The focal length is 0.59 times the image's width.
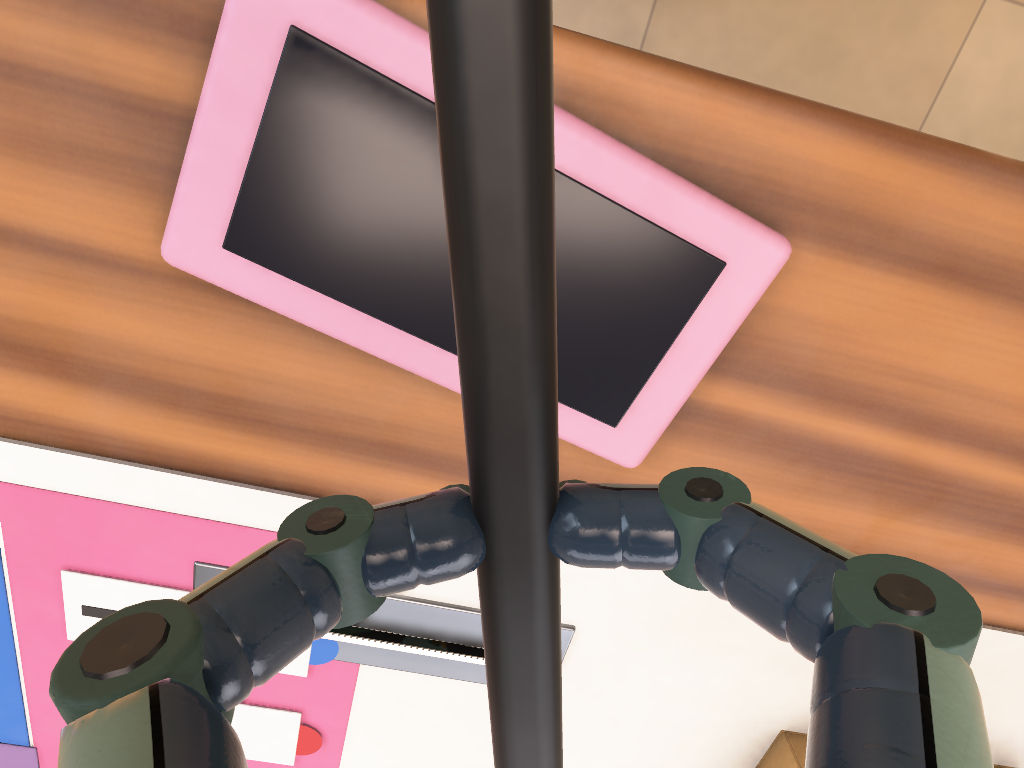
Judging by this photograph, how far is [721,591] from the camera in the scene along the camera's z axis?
68 millimetres

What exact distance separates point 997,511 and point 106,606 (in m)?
0.50

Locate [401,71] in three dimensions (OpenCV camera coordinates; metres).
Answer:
(-0.041, -0.115, 0.226)

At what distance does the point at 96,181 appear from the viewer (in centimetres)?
25.6

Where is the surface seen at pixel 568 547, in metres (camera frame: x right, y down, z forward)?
(0.007, 0.019, 0.073)

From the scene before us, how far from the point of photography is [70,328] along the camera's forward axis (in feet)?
0.93

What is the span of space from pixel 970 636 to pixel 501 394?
46 mm

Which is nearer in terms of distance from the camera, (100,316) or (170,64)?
(170,64)

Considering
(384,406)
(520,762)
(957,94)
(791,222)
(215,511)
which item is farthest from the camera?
(957,94)

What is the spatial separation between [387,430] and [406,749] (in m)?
0.25

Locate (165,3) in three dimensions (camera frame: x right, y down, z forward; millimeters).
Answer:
(-129, -141, 228)

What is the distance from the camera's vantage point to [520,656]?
8.3cm

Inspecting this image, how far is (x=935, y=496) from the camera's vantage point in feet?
1.09

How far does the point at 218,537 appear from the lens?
0.33 metres

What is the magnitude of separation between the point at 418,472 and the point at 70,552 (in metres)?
0.20

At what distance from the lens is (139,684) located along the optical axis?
0.175ft

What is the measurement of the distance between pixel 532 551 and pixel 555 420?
0.68 inches

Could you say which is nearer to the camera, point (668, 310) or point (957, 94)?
point (668, 310)

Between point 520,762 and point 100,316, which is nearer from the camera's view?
point 520,762

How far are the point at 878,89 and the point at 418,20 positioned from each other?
0.94 meters

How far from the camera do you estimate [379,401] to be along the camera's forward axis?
303 millimetres

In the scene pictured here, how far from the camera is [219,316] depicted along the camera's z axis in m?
0.28

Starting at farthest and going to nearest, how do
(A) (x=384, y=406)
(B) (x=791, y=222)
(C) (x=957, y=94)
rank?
1. (C) (x=957, y=94)
2. (A) (x=384, y=406)
3. (B) (x=791, y=222)
